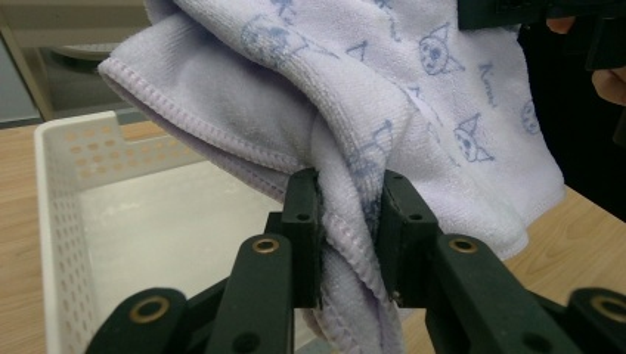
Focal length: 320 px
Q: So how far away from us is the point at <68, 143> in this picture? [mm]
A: 307 millimetres
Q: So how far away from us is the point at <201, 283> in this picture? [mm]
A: 289 millimetres
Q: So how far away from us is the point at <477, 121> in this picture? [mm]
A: 175 millimetres
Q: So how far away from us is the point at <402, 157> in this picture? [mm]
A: 104 millimetres
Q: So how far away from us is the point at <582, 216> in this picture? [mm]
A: 447 millimetres
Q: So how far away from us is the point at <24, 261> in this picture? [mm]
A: 279 millimetres
